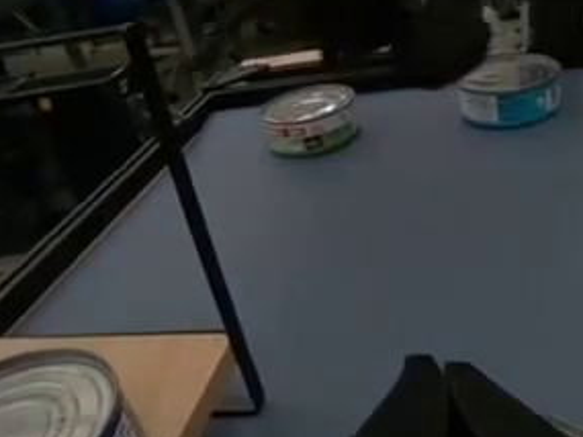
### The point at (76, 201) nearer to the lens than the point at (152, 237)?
No

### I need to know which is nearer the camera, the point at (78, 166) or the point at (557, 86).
The point at (557, 86)

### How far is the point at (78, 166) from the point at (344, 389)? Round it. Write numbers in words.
Eight feet

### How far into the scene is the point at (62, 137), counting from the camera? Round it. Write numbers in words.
Eight feet

